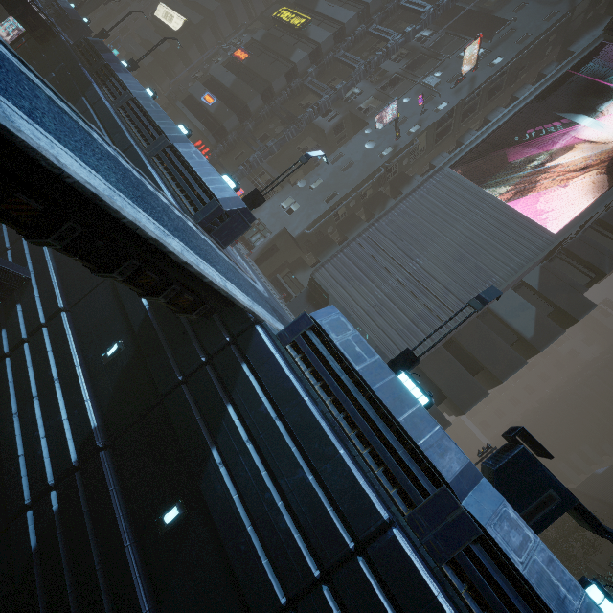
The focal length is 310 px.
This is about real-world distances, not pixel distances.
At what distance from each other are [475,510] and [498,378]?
48.5ft

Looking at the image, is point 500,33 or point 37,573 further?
point 500,33

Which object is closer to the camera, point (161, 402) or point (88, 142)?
point (88, 142)

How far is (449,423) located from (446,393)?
71.9 inches

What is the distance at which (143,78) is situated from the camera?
4475 centimetres

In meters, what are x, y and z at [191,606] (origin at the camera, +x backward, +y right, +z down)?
(-7.16, -2.69, 7.01)

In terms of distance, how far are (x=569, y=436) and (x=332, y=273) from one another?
74824 millimetres

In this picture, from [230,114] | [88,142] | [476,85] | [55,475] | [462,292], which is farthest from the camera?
[230,114]

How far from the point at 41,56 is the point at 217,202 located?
24.5 m

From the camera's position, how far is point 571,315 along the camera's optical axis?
62.4ft

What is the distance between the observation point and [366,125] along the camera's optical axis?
28.4 meters

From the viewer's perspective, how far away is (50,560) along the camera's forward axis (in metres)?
8.39

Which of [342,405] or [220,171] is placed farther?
[220,171]

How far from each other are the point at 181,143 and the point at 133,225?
12.3 m

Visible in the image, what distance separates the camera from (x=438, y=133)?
27.3 meters

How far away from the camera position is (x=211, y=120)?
3056cm

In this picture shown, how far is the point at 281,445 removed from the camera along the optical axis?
25.0 ft

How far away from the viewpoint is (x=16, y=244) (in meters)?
14.6

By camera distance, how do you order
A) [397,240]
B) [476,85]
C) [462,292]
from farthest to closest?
[476,85]
[397,240]
[462,292]

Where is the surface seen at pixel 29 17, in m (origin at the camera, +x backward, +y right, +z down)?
(-22.17, -20.06, -20.89)

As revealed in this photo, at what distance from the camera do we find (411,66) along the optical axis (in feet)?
94.8

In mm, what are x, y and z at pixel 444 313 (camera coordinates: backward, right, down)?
(-18391, 8305, 431)

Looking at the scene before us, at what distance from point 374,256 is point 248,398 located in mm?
15479
